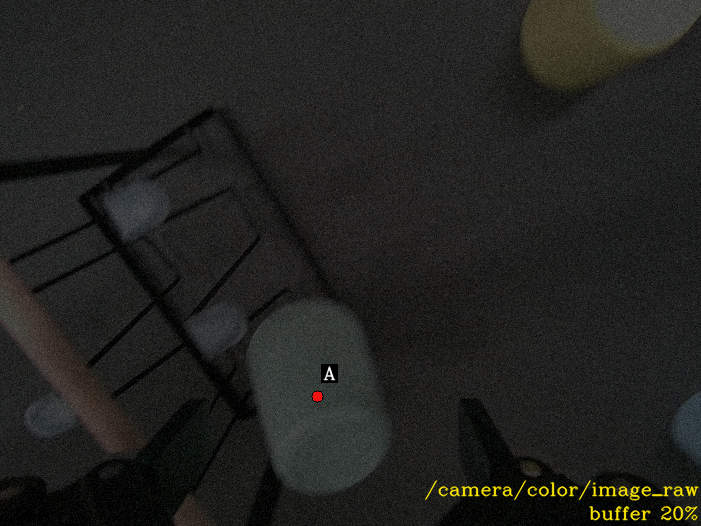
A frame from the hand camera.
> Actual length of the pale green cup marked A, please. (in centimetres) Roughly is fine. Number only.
9
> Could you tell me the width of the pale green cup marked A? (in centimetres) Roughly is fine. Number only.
6
